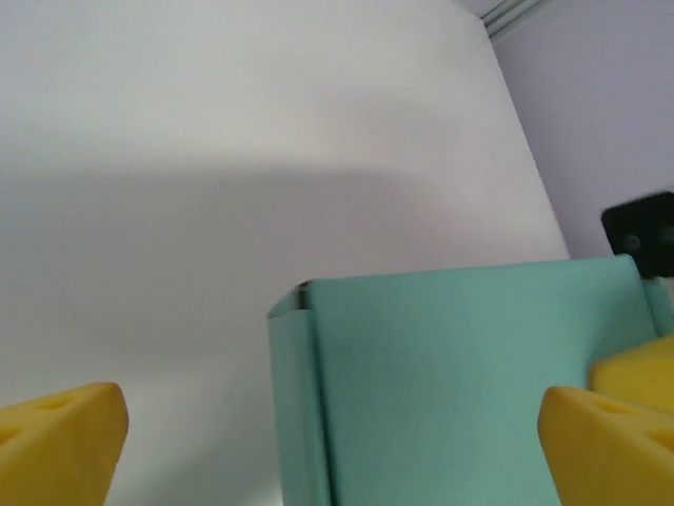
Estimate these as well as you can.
Relative to the gripper, how far over to the left or right is the box seen at [413, 378], in cm?
2.0 centimeters right.
